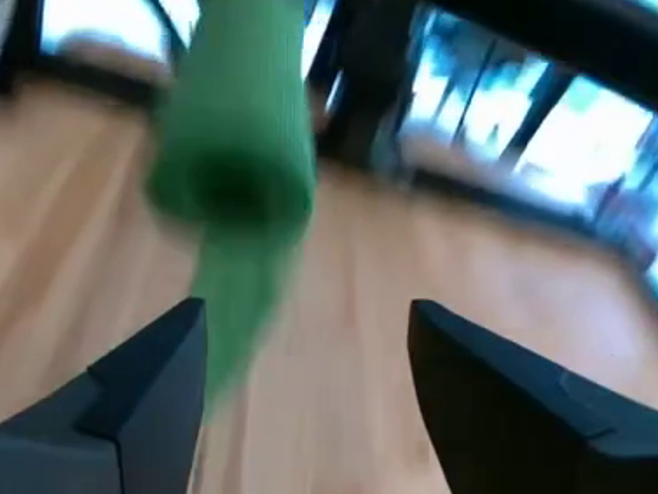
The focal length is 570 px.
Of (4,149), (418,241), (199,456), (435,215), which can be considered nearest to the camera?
(199,456)

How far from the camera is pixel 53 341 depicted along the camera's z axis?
0.339m

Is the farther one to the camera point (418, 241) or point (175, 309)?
point (418, 241)

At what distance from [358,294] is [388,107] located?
0.215 meters

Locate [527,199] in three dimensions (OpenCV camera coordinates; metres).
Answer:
(0.248, -0.061, 0.747)

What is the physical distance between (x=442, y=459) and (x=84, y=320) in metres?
0.322

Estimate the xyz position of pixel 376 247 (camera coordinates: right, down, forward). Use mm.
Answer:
(44, -1, 560)

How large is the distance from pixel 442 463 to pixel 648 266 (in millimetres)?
722

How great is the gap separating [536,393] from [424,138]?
2.452ft

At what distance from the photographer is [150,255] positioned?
0.430 metres

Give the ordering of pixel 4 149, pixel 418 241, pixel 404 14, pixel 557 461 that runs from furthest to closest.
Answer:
pixel 418 241 > pixel 404 14 > pixel 4 149 > pixel 557 461

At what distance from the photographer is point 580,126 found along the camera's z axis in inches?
122.69

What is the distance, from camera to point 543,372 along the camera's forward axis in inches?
3.13

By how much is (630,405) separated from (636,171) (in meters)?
3.548

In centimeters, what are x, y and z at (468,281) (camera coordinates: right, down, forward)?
(13.4, 3.4, 57.7)

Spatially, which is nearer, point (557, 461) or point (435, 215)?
point (557, 461)

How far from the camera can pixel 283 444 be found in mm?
355

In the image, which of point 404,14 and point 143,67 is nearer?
point 404,14

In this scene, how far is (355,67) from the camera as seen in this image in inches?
22.09

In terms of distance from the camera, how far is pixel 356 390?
413 mm

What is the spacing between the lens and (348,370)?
424 millimetres

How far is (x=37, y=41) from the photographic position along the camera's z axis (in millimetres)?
533

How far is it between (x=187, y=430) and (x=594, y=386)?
5.8 centimetres
